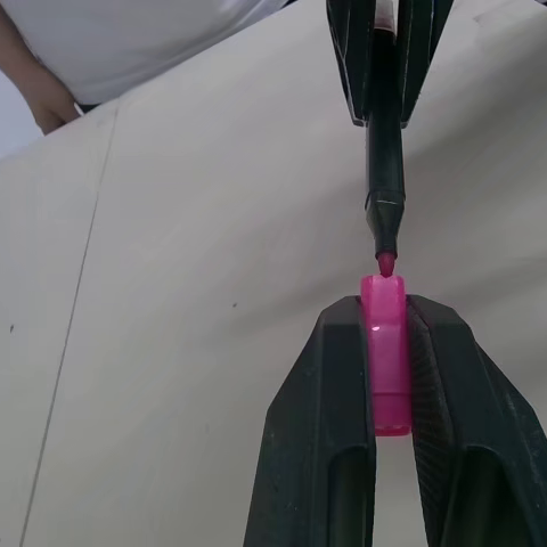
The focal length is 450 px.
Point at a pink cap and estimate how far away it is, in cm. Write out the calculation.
Position in the image: (384, 359)
Edges: (382, 275), (392, 436)
Size in the image = sqrt((392 - 382)**2 + (436 - 275)**2) = 161 px
Physical size ~ 3.2 cm
Distance = focal length * physical size / size in the image = 450 * 3.2 / 161 = 8.9 cm
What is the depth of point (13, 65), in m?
0.610
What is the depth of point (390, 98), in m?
0.120
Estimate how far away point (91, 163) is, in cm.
45.4
